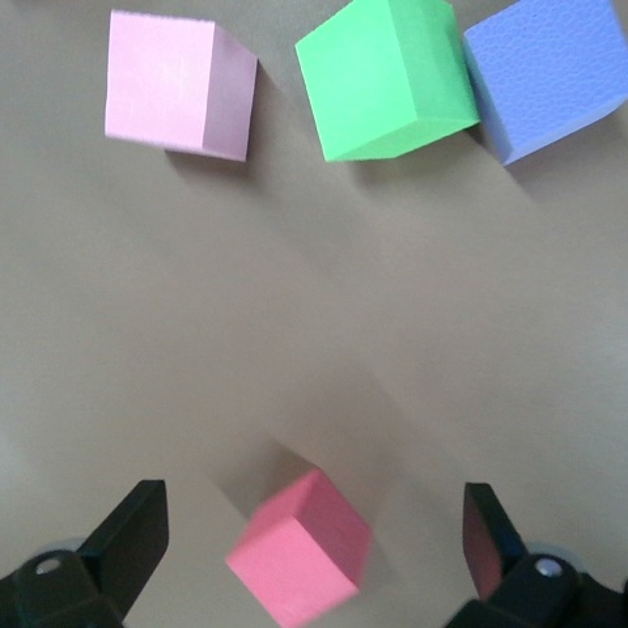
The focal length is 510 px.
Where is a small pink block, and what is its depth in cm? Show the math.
Position in the image: (300, 548)
Edge pixels: (253, 595), (355, 510)
Span in pixels = sqrt((355 - 253)^2 + (595 - 510)^2) = 133 px
Physical span ≈ 8.3 cm
Distance from the camera = focal length * physical span / span in pixels = 510 * 8.3 / 133 = 31.8 cm
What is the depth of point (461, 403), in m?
0.326
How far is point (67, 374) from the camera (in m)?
0.382
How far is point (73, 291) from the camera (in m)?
0.368
